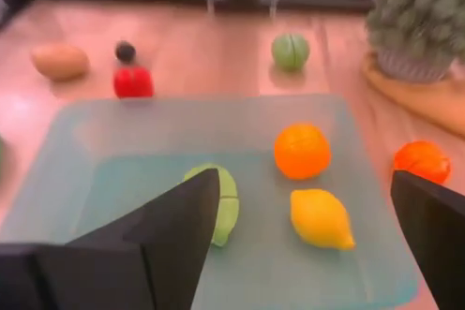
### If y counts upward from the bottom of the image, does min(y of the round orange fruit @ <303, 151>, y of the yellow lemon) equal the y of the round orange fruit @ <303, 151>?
No

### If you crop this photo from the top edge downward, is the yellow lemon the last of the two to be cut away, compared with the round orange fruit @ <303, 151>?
Yes

